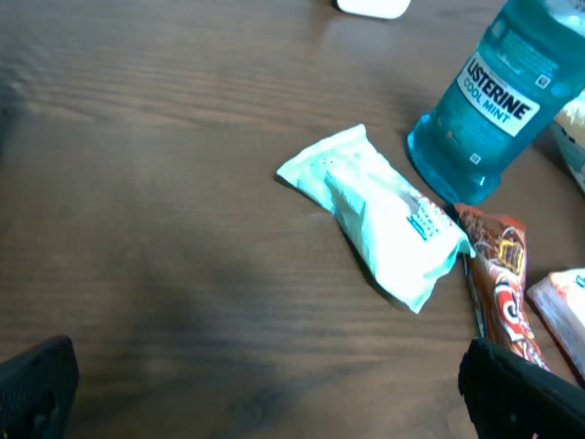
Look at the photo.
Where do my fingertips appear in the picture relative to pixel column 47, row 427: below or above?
Above.
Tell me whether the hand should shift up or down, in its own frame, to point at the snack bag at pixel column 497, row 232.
Down.
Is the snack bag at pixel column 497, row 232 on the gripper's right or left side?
Right.
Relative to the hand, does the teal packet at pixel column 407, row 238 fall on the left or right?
Right.
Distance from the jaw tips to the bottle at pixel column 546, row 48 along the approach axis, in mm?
About 155 millimeters.
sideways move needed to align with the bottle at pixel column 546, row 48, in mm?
149 millimeters to the right.
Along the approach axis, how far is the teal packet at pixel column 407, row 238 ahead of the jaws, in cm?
About 13.1 centimeters.
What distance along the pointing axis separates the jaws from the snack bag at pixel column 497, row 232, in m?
About 0.154 meters.
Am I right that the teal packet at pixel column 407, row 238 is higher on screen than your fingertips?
Yes.
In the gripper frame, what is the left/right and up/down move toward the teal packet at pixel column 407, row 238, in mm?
83 millimeters to the right, 38 millimeters down.
